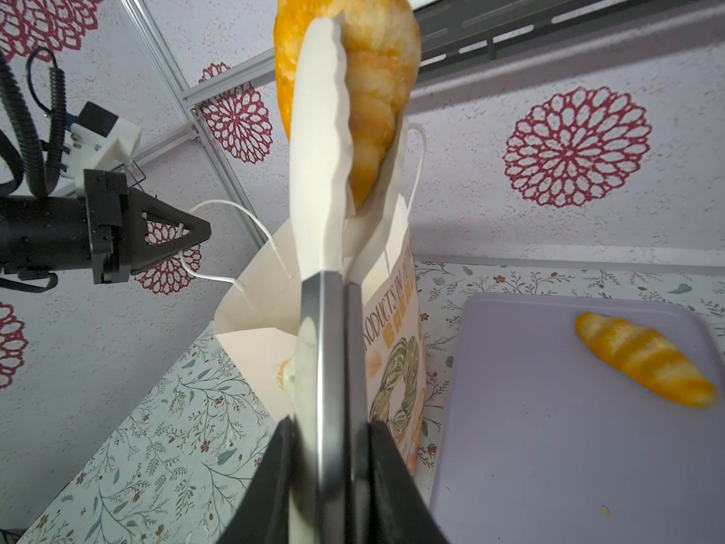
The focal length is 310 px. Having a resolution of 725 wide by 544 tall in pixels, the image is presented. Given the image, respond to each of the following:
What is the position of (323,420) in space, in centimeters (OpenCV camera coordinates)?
(-1.0, 3.4, 7.4)

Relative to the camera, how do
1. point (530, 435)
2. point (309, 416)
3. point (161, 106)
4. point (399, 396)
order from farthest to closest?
point (161, 106) > point (530, 435) > point (399, 396) > point (309, 416)

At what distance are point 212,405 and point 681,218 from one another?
2.577ft

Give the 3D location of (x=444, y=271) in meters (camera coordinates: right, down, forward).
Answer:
(0.156, -0.001, 0.614)

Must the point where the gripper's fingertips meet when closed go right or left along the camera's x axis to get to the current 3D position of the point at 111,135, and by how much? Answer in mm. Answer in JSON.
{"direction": "left", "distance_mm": 218}

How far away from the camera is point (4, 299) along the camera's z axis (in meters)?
0.454

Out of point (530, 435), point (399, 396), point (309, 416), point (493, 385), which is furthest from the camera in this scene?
point (493, 385)

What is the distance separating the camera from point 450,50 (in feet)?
1.154

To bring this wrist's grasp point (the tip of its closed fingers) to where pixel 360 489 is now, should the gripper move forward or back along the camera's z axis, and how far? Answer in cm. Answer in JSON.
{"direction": "back", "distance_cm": 2.7}

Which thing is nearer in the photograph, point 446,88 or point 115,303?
point 446,88

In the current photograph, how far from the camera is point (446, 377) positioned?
0.448m

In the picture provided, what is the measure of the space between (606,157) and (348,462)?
55.8 cm

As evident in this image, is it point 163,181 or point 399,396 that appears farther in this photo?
point 163,181

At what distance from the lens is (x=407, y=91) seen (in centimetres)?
11.8

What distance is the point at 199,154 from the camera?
0.734m

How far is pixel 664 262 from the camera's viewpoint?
0.515m

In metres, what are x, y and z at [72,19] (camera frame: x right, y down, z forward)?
(-0.536, -0.436, 0.499)

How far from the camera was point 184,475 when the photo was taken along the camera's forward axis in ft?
1.475

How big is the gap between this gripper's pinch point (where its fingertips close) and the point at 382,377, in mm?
160

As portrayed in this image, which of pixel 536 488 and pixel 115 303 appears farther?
pixel 115 303

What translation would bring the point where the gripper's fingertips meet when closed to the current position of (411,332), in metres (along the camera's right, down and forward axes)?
(0.055, 0.004, 0.198)

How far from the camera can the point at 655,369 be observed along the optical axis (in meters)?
0.361

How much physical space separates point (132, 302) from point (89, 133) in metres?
0.501

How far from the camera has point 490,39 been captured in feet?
1.110

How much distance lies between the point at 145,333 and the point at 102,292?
12.7cm

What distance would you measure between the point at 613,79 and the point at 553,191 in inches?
5.98

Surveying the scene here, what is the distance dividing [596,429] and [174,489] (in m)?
0.559
